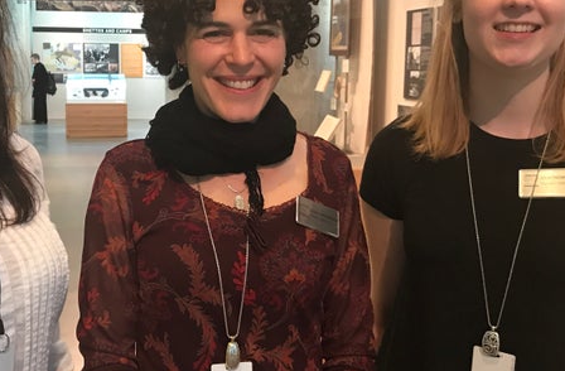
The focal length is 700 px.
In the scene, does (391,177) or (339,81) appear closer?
(391,177)

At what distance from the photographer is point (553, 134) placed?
1.60 m

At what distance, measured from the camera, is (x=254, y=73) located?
56.0 inches

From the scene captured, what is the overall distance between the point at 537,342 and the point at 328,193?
1.77ft

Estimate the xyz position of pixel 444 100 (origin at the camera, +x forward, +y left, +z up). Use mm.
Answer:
(1695, -385, 204)

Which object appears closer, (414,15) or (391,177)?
(391,177)

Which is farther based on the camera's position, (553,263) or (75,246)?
(75,246)

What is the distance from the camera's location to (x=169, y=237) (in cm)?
139

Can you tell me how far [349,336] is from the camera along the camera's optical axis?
59.3 inches

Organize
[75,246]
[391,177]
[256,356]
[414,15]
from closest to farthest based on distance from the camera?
[256,356] → [391,177] → [414,15] → [75,246]

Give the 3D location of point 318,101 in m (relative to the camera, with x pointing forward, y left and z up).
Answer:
(4.89, -0.25, 0.59)

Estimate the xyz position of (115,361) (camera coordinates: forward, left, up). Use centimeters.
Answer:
(135, 33, -34)

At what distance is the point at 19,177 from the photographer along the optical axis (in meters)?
1.64

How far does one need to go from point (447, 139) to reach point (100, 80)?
1520 centimetres

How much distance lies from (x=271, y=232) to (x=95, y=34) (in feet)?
57.8

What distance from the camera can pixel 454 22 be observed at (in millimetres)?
1735

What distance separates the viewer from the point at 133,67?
18.1 m

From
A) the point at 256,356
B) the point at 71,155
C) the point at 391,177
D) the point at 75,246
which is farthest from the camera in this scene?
the point at 71,155

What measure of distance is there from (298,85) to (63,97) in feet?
48.2

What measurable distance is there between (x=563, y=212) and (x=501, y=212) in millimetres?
121

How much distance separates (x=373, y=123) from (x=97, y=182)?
3.61 meters

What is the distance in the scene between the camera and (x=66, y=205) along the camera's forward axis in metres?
7.76

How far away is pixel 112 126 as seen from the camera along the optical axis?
1544cm
